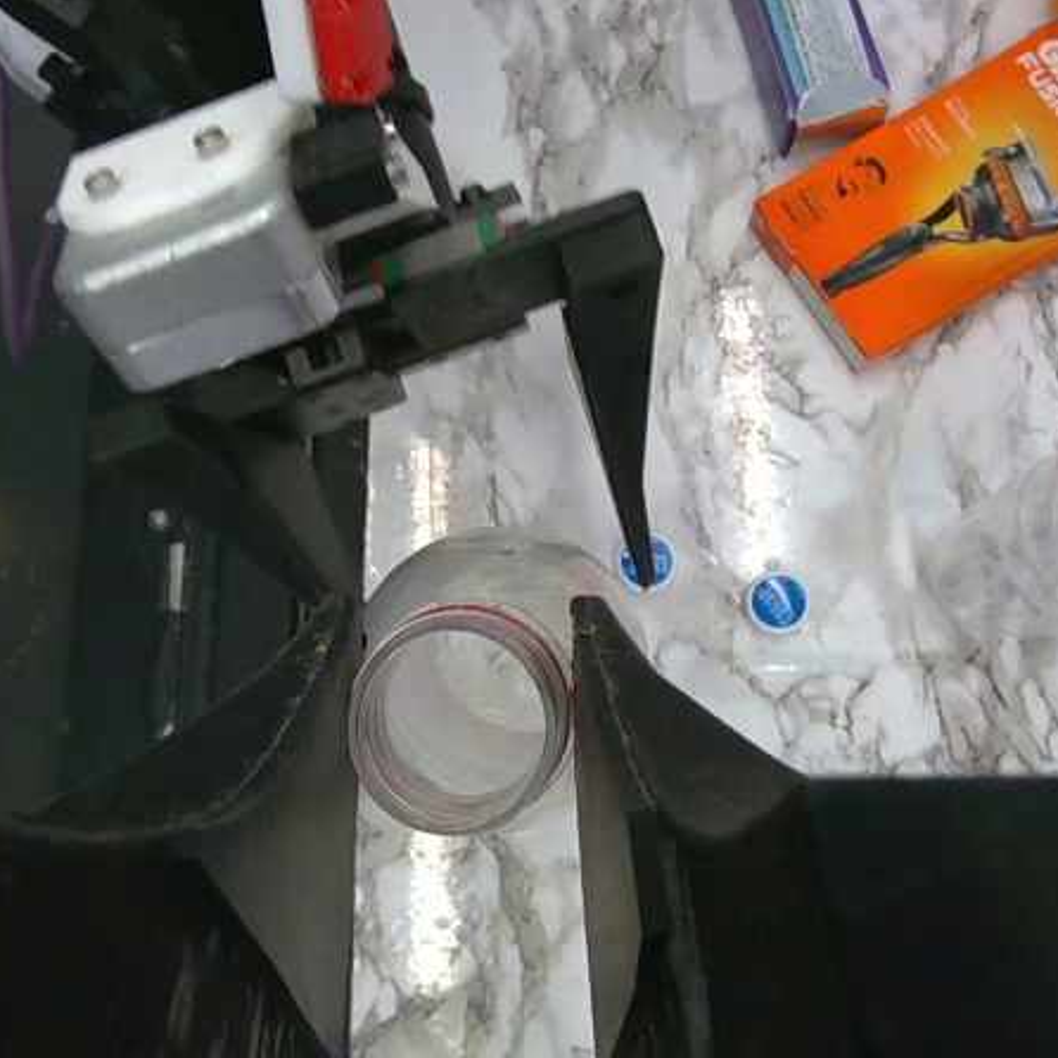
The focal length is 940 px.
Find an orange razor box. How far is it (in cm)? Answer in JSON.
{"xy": [997, 174], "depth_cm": 44.8}
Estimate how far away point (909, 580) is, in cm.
43.8
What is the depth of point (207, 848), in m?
0.067
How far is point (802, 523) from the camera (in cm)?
45.1
